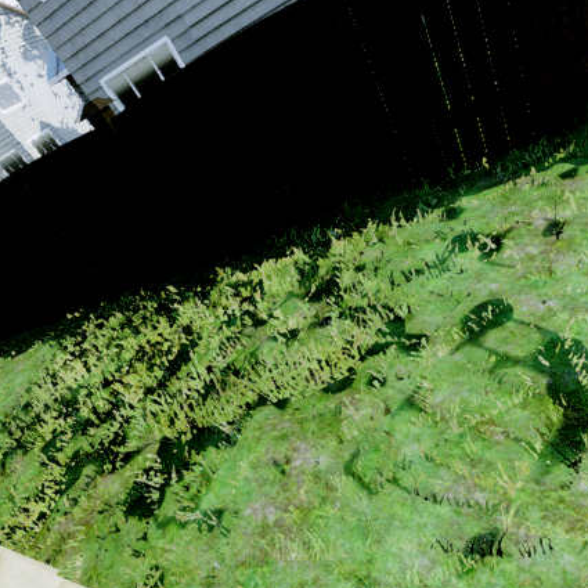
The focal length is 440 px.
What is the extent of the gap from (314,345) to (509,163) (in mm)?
2509

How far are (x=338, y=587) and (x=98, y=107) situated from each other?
4.78 meters

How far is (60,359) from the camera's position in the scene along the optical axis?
5687 millimetres

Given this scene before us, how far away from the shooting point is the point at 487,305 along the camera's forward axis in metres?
3.01

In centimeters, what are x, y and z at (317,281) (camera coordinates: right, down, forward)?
(23, -11, 429)

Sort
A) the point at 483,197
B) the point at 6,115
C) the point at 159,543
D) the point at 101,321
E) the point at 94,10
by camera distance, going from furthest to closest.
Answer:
the point at 6,115 → the point at 94,10 → the point at 101,321 → the point at 483,197 → the point at 159,543

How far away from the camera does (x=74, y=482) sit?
3736 millimetres

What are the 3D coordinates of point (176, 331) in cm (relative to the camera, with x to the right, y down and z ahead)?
(-128, 42, 482)

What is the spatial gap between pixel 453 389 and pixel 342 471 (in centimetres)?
82

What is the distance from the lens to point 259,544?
2.47 metres

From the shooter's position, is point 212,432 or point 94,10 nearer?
point 212,432

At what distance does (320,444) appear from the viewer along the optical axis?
2796 mm

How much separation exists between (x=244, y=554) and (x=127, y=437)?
71.5 inches

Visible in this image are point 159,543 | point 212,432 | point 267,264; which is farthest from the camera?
point 267,264

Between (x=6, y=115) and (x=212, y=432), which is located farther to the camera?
(x=6, y=115)

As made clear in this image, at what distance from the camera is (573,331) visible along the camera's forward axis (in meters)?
2.54

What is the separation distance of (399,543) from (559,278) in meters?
1.95

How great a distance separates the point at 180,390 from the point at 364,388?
1833mm

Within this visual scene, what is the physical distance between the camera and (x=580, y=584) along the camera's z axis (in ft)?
5.53

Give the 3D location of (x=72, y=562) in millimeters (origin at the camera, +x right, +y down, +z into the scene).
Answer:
(-1543, 1881, 3049)

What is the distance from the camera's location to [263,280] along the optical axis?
4.71 meters

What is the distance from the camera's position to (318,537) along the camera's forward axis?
2335mm

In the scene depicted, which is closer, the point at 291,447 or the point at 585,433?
the point at 585,433
